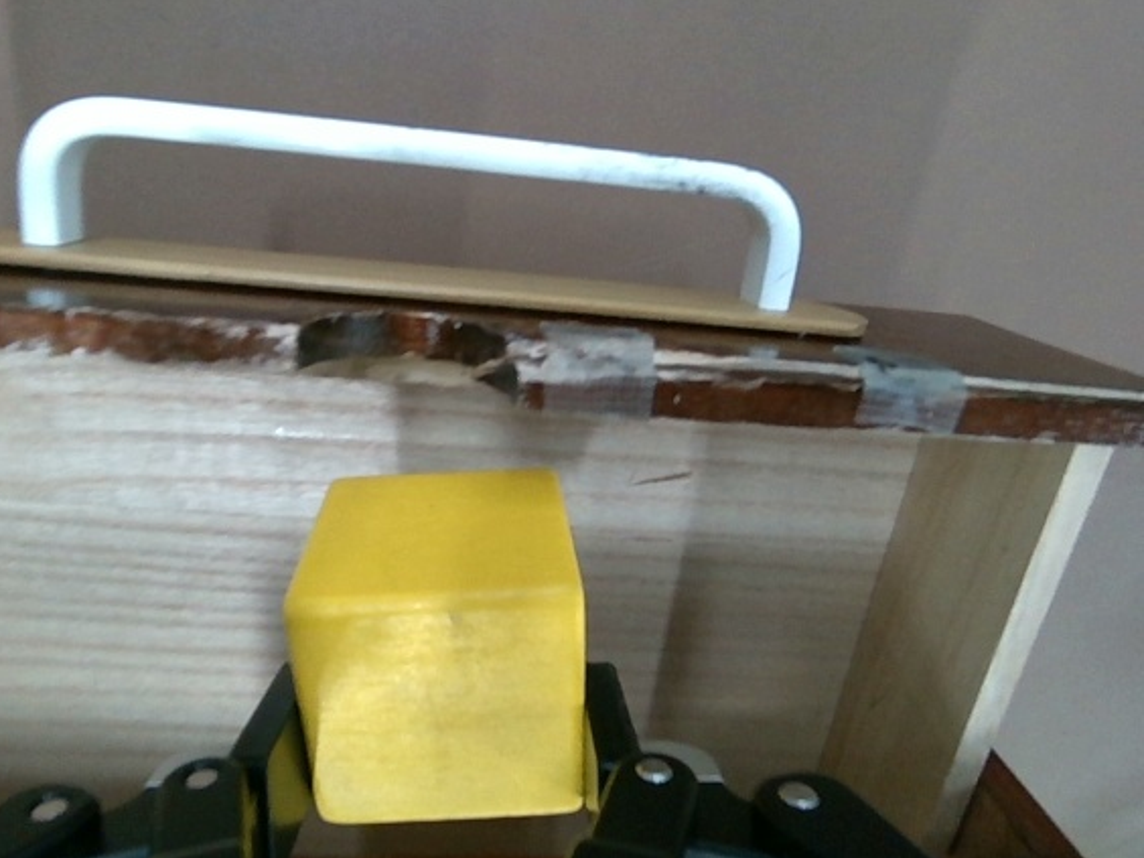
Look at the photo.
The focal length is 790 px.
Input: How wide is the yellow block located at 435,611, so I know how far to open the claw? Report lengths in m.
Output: 0.048 m
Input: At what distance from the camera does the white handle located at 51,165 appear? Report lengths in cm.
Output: 15.7 cm
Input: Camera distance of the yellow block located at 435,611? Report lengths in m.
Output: 0.126 m
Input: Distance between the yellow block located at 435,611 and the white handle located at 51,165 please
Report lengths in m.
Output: 0.118 m
